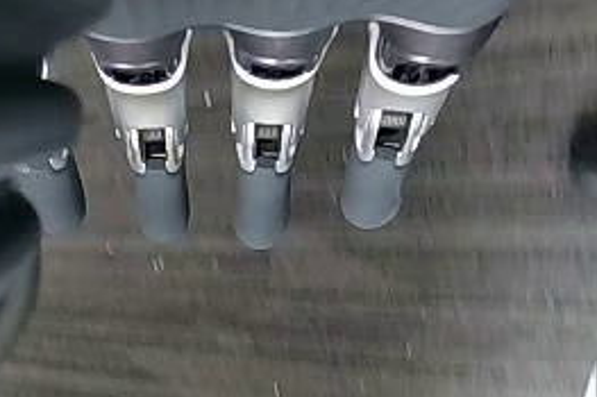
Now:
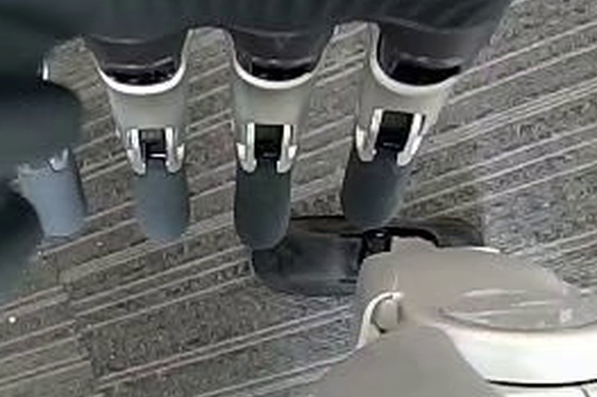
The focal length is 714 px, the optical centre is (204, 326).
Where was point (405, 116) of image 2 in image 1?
on the gripper
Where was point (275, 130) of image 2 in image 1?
on the gripper
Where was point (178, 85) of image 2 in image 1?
on the gripper
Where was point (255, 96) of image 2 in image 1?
on the gripper
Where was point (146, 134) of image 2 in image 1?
on the gripper
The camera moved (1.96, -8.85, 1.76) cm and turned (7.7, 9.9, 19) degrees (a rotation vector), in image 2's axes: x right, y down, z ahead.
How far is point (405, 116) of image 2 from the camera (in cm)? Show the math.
In image 1: it moves with the camera, so can't triangulate
Estimated depth ≈ 16.5 cm
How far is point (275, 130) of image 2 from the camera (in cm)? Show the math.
In image 1: it moves with the camera, so can't triangulate
Estimated depth ≈ 16.8 cm
